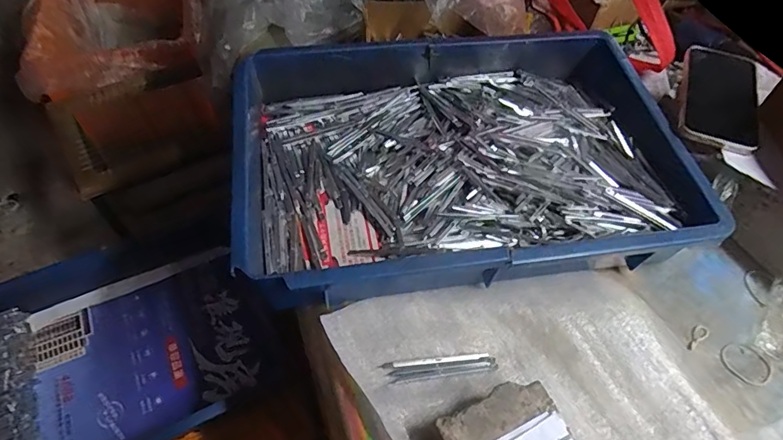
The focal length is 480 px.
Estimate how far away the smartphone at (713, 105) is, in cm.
50.6
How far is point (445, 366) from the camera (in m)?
0.408
